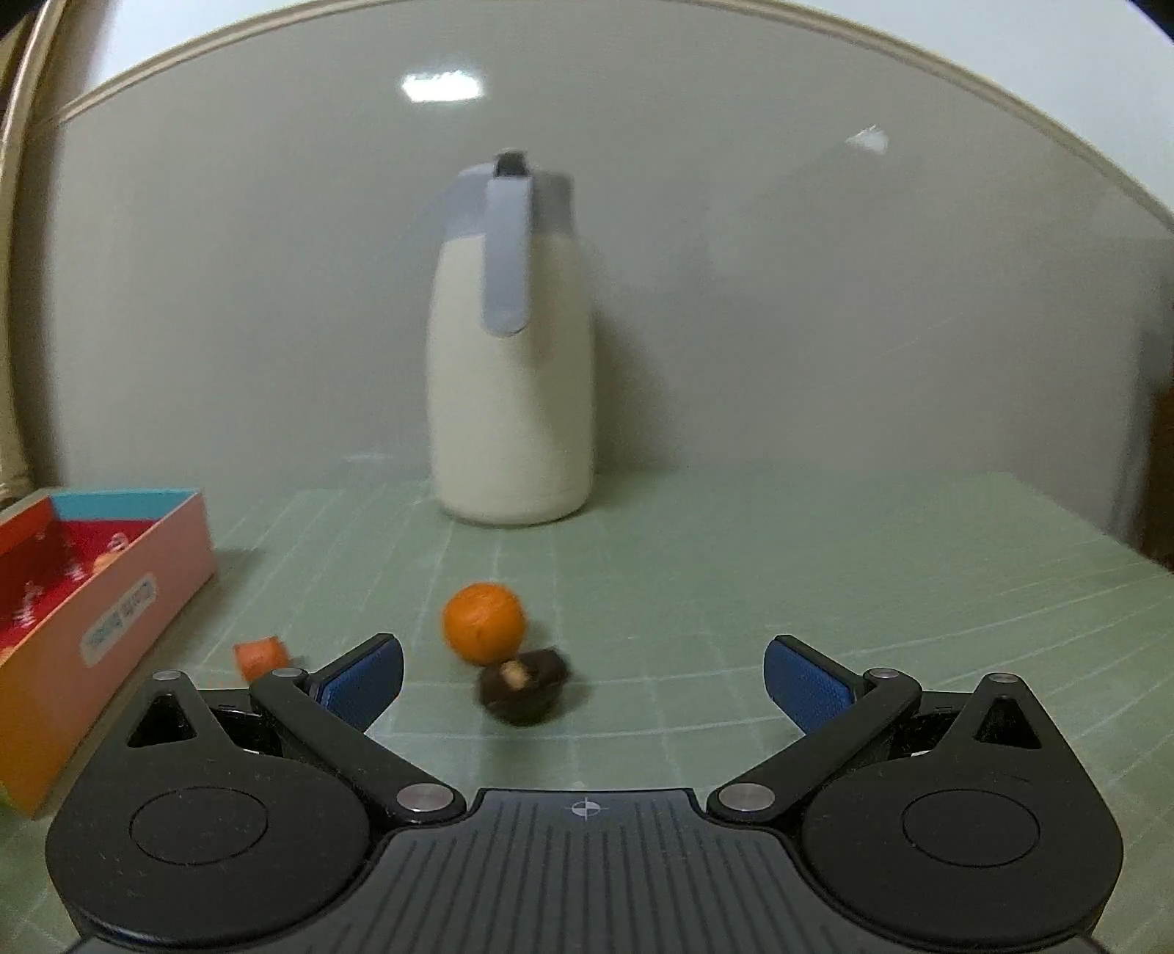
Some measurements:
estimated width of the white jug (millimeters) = 122
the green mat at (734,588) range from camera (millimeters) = 318
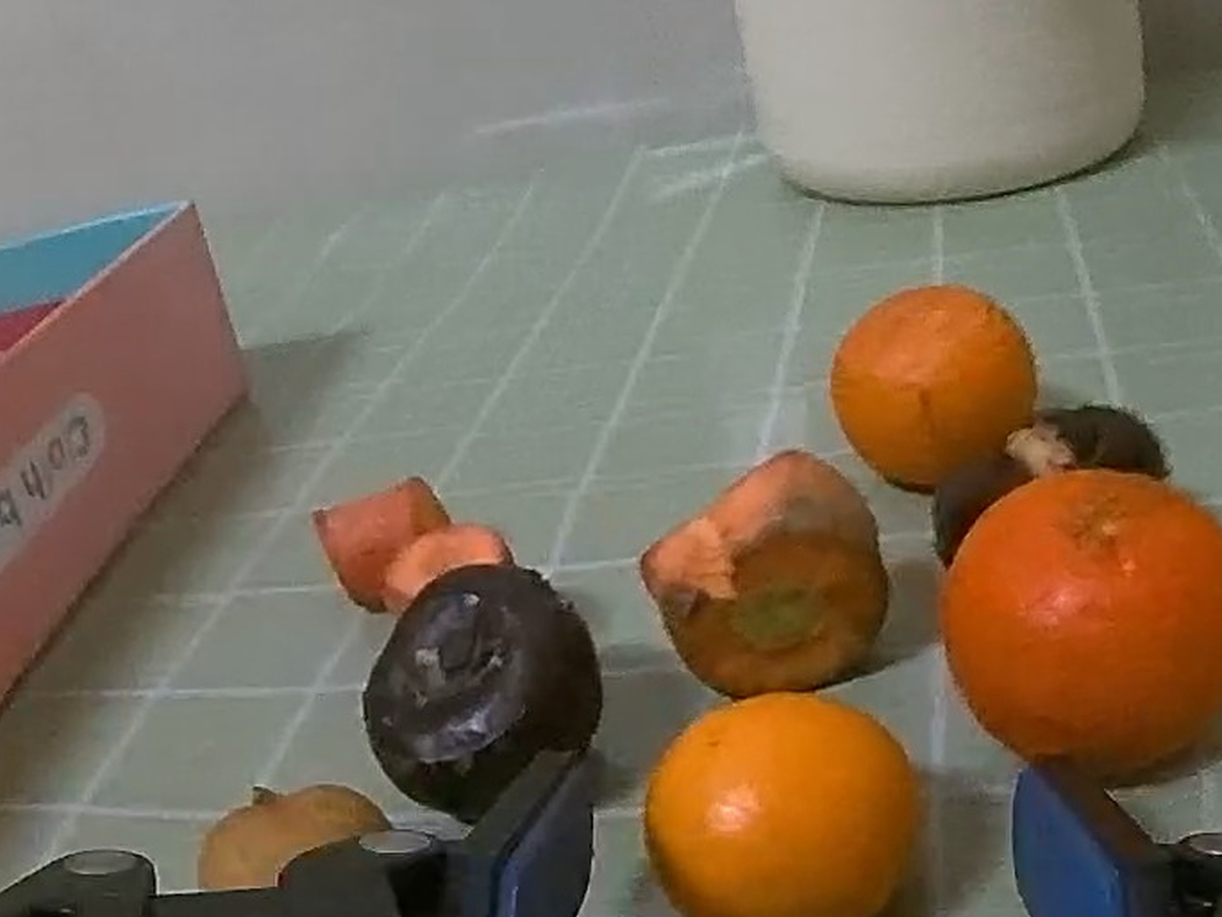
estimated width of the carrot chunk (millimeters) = 36
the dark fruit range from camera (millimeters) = 181
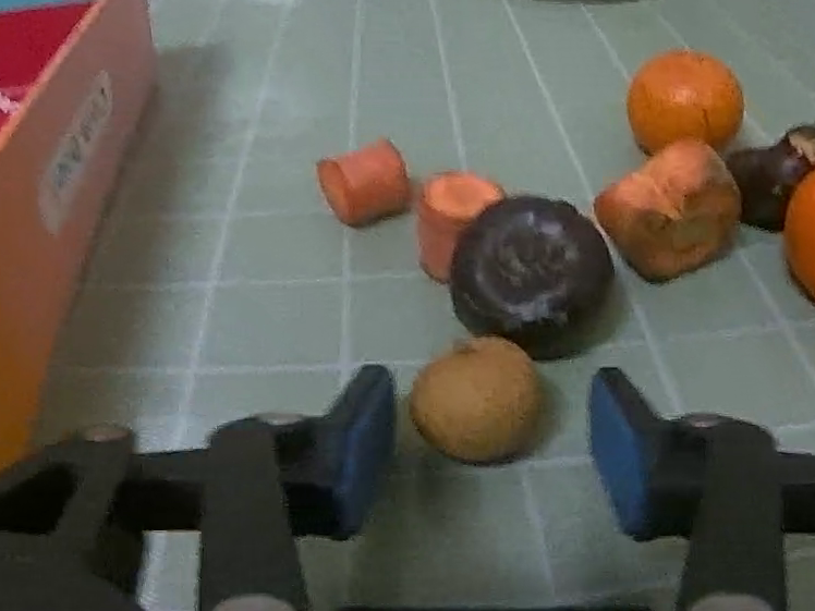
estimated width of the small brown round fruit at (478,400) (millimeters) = 26
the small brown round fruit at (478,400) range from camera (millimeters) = 148
